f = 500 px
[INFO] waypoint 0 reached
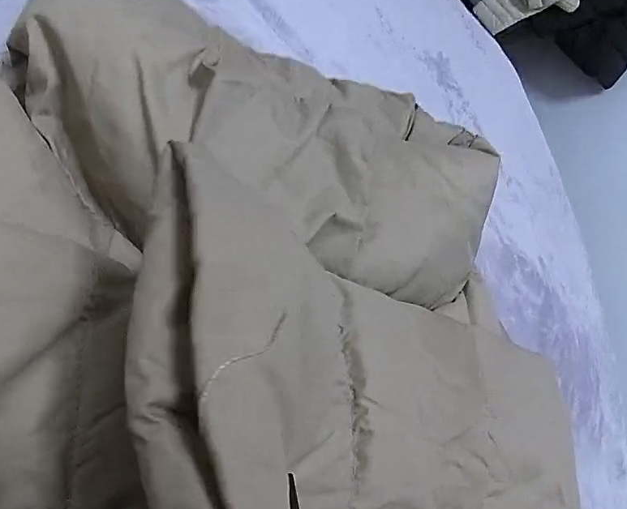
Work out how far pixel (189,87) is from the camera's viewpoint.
0.147 m
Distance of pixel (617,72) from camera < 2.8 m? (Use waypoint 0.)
yes
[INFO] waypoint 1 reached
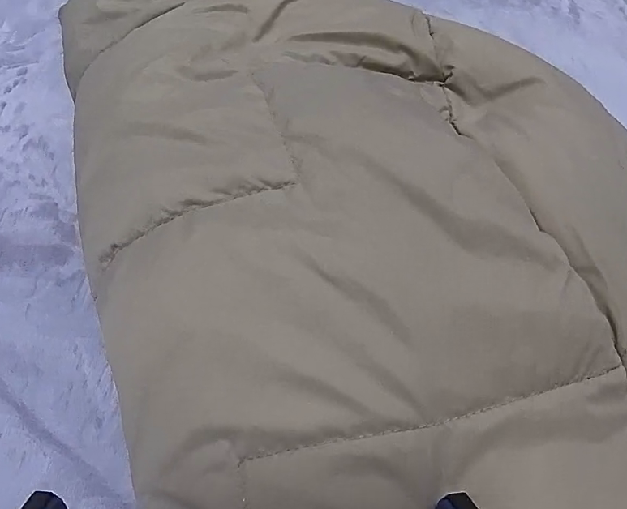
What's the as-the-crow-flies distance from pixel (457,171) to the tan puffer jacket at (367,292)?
0.049 m
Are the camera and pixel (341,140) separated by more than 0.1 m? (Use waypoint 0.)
yes
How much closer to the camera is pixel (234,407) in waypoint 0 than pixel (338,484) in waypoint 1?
0.025 m
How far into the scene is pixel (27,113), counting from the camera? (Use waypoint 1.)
0.271 m
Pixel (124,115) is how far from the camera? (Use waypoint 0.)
0.136 m
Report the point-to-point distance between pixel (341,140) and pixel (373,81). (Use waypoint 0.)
0.248 m
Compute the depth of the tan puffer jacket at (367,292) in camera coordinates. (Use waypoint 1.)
0.132 m
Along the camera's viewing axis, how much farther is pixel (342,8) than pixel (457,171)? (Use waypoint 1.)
0.037 m
